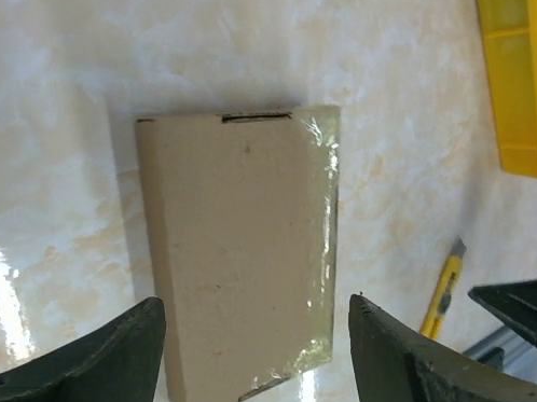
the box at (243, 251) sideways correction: 8 millimeters to the left
